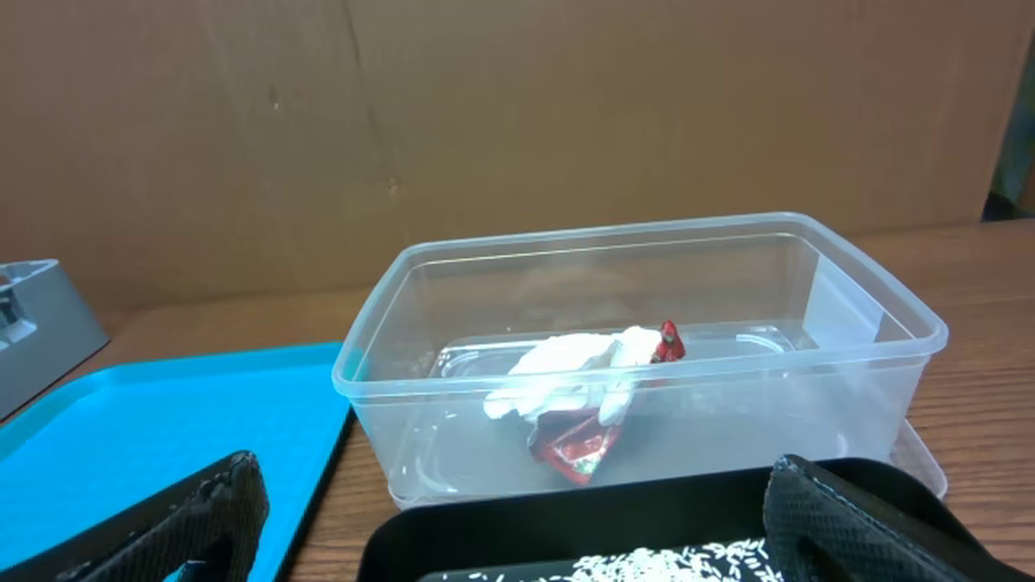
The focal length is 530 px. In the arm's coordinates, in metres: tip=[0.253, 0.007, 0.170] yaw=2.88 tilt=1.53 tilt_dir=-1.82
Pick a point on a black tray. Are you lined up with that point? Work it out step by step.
Black tray: at (515, 535)
Going straight down, the gripper lands: below the picture
Error right in the picture ≈ -0.020 m
Error up in the picture ≈ 0.119 m
Picture right, in the arm's axes = (cos(yaw), sin(yaw)) = (cos(2.88), sin(2.88)) = (-0.966, 0.259)
Picture up, in the arm's axes = (-sin(yaw), cos(yaw)) = (-0.259, -0.966)
Move = error right × picture right + error up × picture up = -0.020 × (-0.966, 0.259) + 0.119 × (-0.259, -0.966) = (-0.012, -0.120) m
Goal = tip + move = (0.253, 0.007) + (-0.012, -0.120) = (0.241, -0.113) m
Distance to move = √((-0.012)² + (-0.120)²) = 0.121 m
Lined up (within 0.02 m)? 0.121 ≥ 0.02, so no
